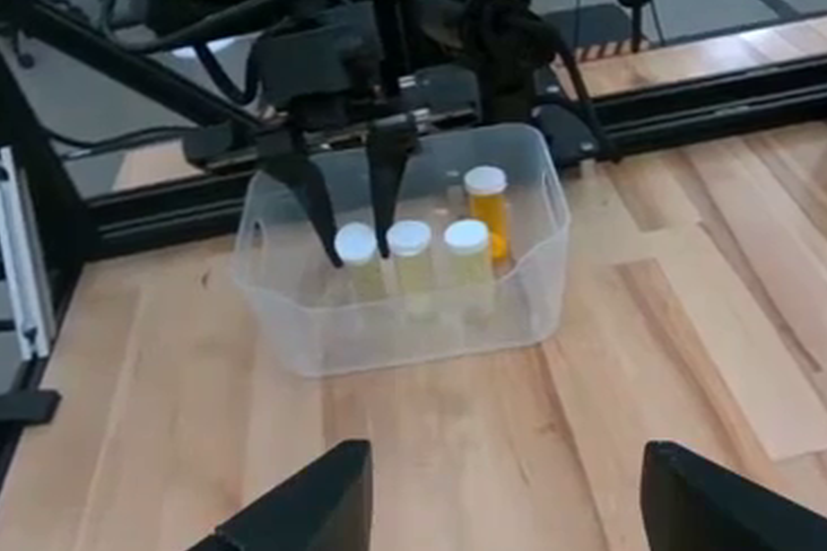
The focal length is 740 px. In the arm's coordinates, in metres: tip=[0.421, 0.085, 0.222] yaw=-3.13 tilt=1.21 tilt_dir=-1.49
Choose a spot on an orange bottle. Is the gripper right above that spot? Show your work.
Orange bottle: at (486, 202)
Where the gripper would land: below the picture
Error right in the picture ≈ -0.013 m
Error up in the picture ≈ 0.350 m
Picture right, in the arm's axes = (cos(yaw), sin(yaw)) = (cos(-3.13), sin(-3.13)) = (-1.000, -0.012)
Picture up, in the arm's axes = (-sin(yaw), cos(yaw)) = (0.012, -1.000)
Move = error right × picture right + error up × picture up = -0.013 × (-1.000, -0.012) + 0.350 × (0.012, -1.000) = (0.017, -0.350) m
Target = tip + move = (0.421, 0.085) + (0.017, -0.350) = (0.438, -0.265) m
Distance to move = √(0.017² + (-0.350)²) = 0.350 m
Lined up (within 0.02 m)? 0.350 ≥ 0.02, so no
